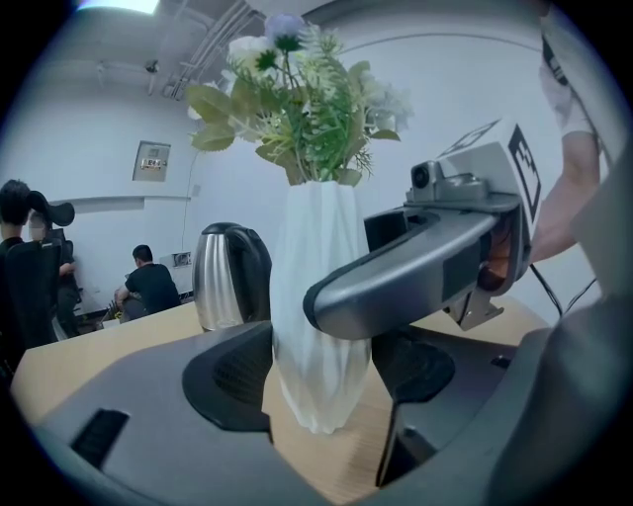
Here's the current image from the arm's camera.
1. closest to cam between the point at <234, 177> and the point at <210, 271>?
the point at <210, 271>
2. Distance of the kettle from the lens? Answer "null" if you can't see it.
0.24 m.
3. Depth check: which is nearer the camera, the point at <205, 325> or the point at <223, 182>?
That would be the point at <205, 325>.
